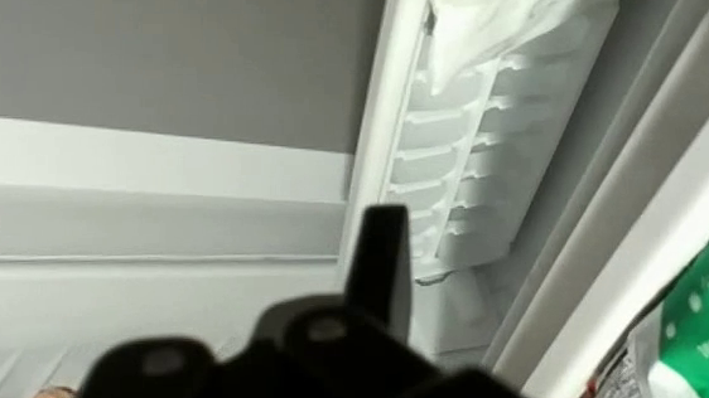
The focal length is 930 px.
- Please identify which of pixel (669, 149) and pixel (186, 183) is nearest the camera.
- Pixel (669, 149)
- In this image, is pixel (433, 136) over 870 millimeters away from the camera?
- No
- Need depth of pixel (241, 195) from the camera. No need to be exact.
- 748 millimeters
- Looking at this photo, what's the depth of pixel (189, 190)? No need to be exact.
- 720 millimeters
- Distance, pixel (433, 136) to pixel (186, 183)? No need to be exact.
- 256 millimeters
